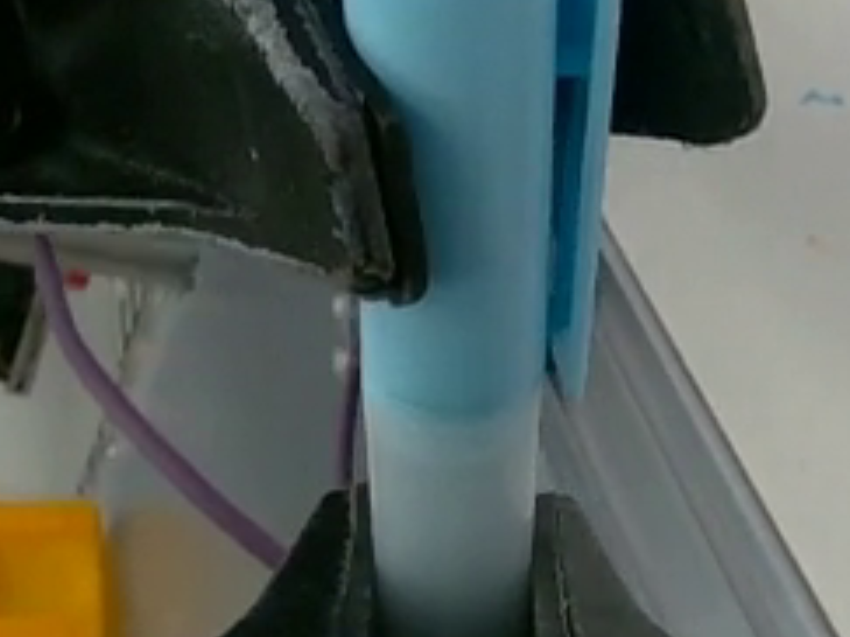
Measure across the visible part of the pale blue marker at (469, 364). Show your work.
True span ≈ 1.8 cm
Edges: (365, 370), (585, 358)
Span in pixels = √((585 - 365)² + (370 - 358)²) = 220 px
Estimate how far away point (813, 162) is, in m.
0.343
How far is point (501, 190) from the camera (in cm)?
9.2
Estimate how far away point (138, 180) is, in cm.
11.0
